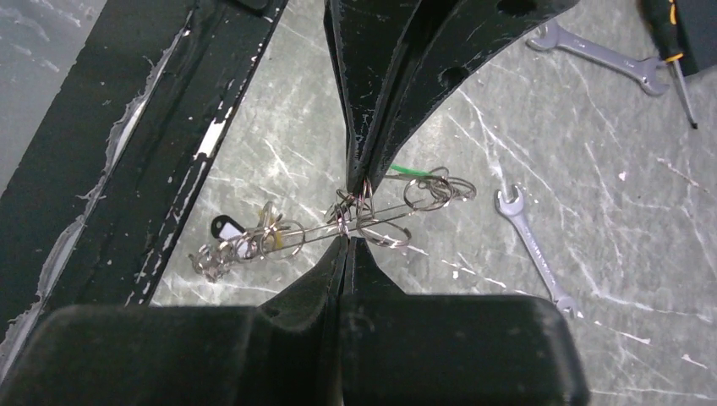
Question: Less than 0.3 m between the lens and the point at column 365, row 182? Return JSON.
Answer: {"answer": true}

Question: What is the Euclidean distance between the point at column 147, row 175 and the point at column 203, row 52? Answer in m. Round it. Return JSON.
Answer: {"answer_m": 0.11}

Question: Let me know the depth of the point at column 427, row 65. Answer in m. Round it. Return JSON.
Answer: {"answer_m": 0.10}

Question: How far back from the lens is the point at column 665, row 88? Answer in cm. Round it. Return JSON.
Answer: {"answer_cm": 47}

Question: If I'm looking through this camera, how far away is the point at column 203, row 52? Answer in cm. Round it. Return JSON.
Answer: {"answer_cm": 31}

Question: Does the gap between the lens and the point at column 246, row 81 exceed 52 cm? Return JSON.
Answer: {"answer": false}

